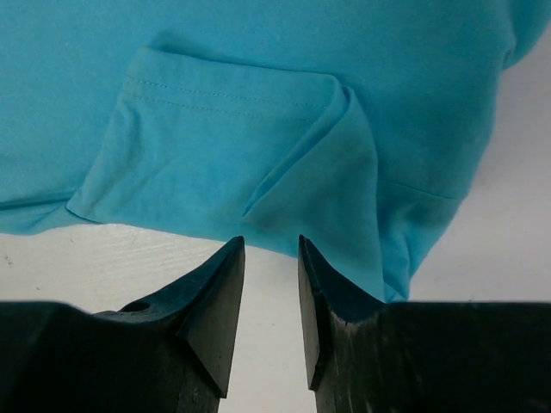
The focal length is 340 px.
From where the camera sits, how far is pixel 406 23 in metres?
0.134

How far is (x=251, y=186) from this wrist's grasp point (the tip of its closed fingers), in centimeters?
3.0

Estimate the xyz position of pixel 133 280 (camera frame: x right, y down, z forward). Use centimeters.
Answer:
(-8.4, 4.3, 19.0)

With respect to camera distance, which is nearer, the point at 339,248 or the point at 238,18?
the point at 238,18

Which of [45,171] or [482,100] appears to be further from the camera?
[45,171]

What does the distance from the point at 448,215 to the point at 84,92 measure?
0.173 metres

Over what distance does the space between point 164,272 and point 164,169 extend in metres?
0.065

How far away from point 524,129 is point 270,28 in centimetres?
12.6

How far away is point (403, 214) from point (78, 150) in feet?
0.507

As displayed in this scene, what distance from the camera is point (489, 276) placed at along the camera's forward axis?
0.641ft

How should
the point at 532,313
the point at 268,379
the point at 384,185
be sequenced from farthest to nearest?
the point at 268,379
the point at 384,185
the point at 532,313

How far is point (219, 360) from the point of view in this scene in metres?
0.102

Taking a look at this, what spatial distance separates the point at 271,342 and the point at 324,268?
128 mm

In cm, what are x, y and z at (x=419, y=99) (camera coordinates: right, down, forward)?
(5.8, -4.5, 14.3)

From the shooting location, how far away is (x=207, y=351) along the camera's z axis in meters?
0.086

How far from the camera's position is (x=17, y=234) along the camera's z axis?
0.168 metres

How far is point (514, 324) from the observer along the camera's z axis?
3.2 cm

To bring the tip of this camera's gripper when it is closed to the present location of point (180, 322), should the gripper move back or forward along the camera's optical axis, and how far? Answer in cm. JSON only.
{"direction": "back", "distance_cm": 8.4}

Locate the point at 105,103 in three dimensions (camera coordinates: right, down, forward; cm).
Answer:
(-7.7, -4.4, 14.5)

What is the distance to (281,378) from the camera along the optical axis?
0.229m

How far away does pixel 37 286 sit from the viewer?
0.623 feet

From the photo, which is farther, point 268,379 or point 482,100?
point 268,379

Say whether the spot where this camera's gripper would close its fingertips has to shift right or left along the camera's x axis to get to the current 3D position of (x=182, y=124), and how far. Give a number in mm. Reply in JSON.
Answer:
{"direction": "left", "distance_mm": 38}

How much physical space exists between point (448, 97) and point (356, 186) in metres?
0.053

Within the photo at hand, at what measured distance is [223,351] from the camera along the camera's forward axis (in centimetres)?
10.6

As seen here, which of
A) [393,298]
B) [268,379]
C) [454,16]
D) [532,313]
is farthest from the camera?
[268,379]

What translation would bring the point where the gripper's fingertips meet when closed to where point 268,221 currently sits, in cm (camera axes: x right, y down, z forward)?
(-0.2, -1.0, 1.3)
